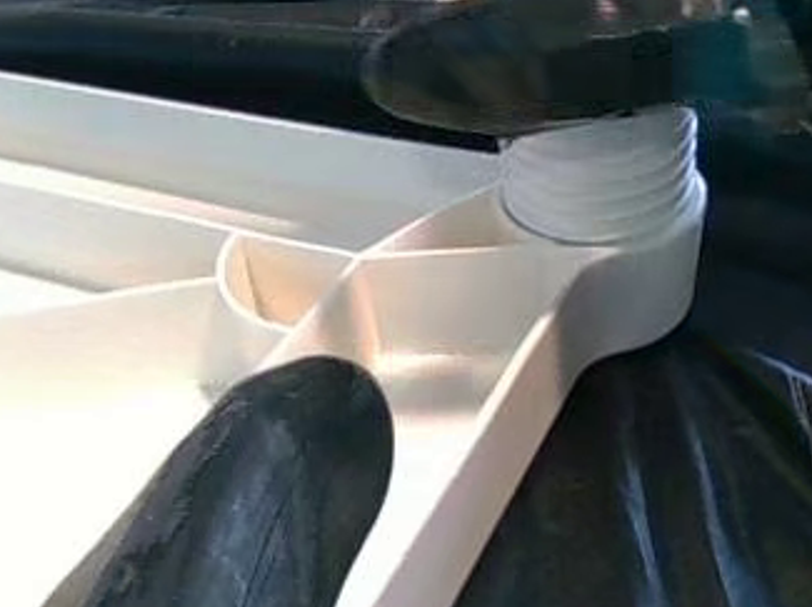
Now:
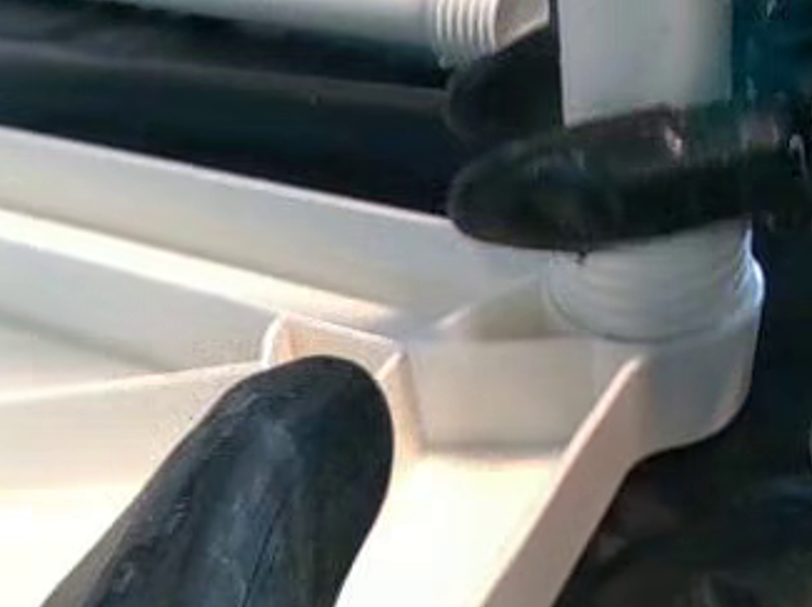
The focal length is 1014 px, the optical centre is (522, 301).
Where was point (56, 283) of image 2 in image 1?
out of view
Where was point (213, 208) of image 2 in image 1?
[150, 137]
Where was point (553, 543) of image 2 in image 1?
[509, 454]
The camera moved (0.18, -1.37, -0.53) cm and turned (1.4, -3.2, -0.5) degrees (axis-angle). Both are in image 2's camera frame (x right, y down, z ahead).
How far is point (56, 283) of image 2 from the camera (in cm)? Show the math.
In image 1: out of view, so can't triangulate
Depth by eye ≈ 30.0 cm
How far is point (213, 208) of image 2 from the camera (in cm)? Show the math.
In image 1: (150, 137)
Lens distortion: small
Without the rotation = (150, 137) rotated by (-1.4, 3.2, 0.5) degrees = (216, 162)
Parallax in y = 162 − 208 = -46 px
Pixels from centre = 162 − 301 = -139 px
Depth = (focal length × move down − pixels from centre × move ahead) / parallax = (1014 × (-1.37) − (-139) × (-0.53)) / (-46) = (-1389.18 − 73.67) / (-46) = -1462.85 / (-46) = 31.8 cm
